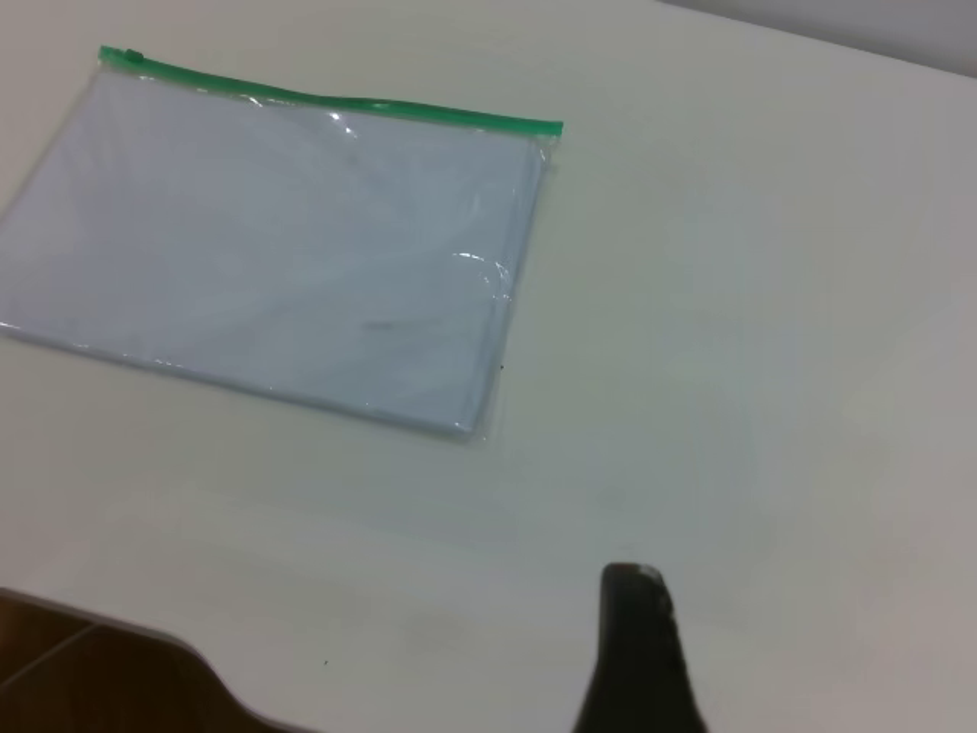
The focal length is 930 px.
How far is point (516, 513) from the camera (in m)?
0.472
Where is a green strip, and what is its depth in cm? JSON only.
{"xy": [130, 61], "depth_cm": 62.5}
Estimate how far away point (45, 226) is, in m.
0.551
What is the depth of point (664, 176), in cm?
60.2
